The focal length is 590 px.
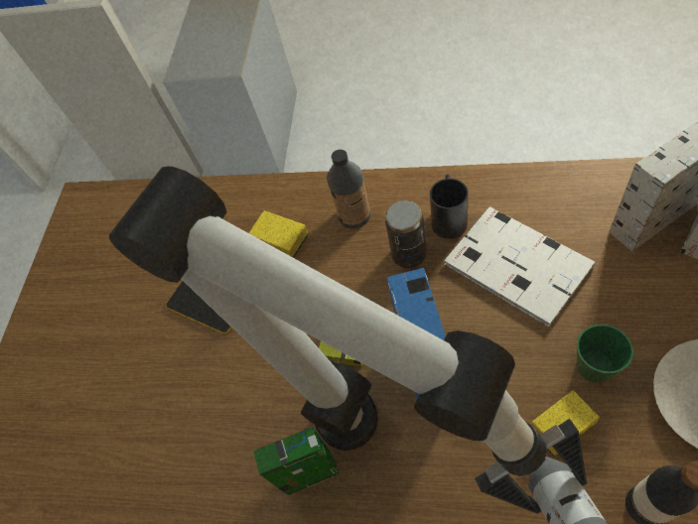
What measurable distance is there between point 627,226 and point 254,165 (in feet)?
5.407

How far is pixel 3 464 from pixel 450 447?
820mm

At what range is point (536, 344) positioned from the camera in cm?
104.4

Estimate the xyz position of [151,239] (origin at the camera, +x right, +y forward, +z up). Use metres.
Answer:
(-0.188, 0.559, 0.021)

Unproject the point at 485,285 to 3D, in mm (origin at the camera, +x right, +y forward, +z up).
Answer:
(256, 1110, -44)

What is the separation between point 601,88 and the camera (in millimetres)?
2467

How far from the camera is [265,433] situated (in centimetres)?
103.7

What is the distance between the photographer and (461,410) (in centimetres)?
58.9

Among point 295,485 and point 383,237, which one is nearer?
point 295,485

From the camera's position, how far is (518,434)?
0.667 meters

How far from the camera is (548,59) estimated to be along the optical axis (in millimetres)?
2604

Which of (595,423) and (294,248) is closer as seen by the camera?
(595,423)

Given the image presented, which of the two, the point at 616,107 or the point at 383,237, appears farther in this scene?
the point at 616,107

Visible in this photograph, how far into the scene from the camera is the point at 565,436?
2.331ft

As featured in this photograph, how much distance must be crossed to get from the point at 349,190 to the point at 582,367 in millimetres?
519

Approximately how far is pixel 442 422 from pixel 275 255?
0.837 feet

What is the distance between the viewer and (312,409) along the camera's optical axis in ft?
2.924

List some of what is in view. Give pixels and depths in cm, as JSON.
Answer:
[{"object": "sponge", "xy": [280, 232], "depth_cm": 121.8}, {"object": "bottle", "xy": [569, 510], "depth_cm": 73.2}, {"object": "jar", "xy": [406, 233], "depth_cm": 106.4}]
